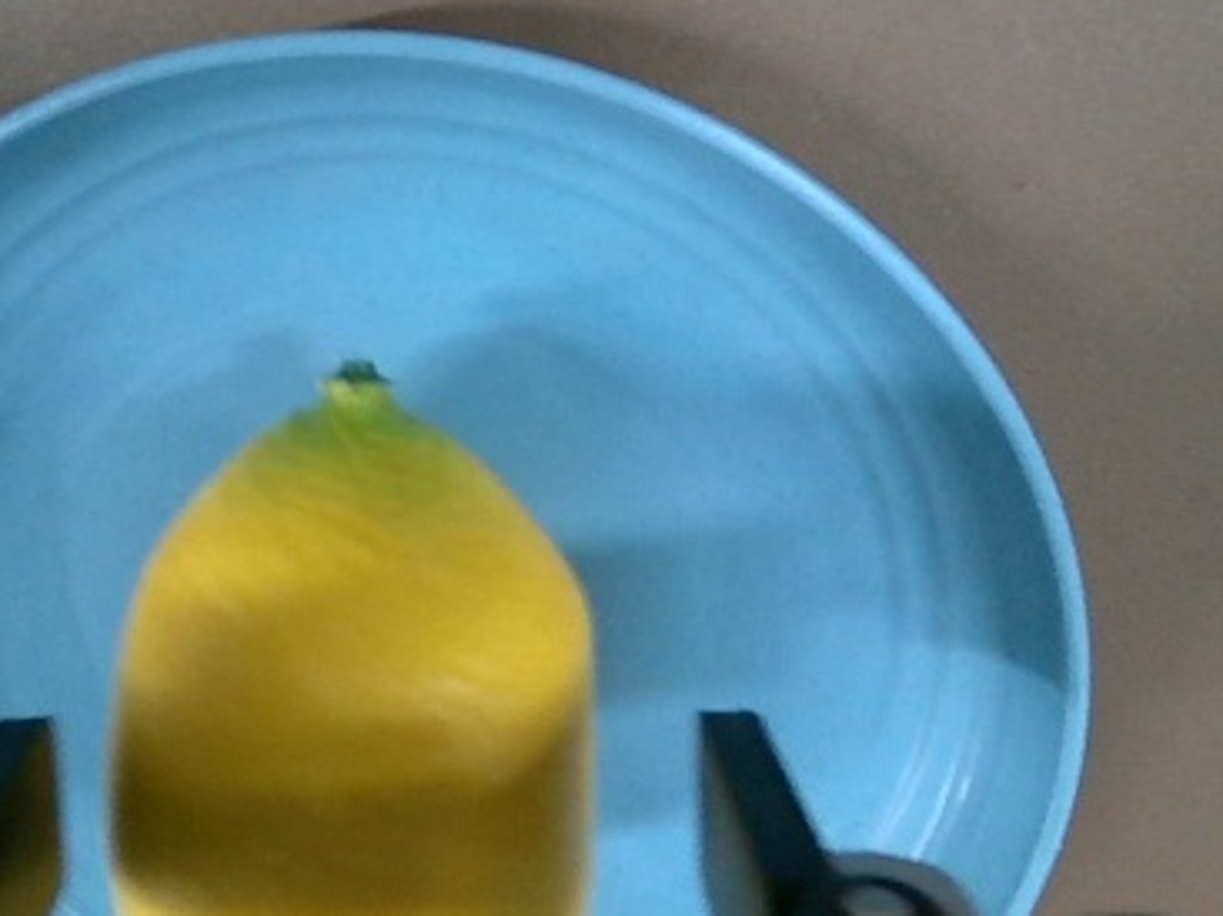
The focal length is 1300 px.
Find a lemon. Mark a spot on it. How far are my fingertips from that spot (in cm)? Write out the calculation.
Where the fingertips would meet: at (381, 750), depth ~ 16.4 cm
Lemon: at (349, 773), depth ~ 14.3 cm
Forward = object depth - fingertip depth = 14.3 - 16.4 = -2.1 cm
Right of the fingertips ~ -0.2 cm
Down from the fingertips ~ -0.5 cm
Total distance = sqrt(forward**2 + right**2 + down**2) = sqrt((-2.1)**2 + (-0.2)**2 + (-0.5)**2) = 2.2 cm
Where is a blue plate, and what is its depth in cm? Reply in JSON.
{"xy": [786, 476], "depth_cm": 17.7}
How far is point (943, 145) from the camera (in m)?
0.173
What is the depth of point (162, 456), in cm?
19.0
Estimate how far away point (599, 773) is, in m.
0.196
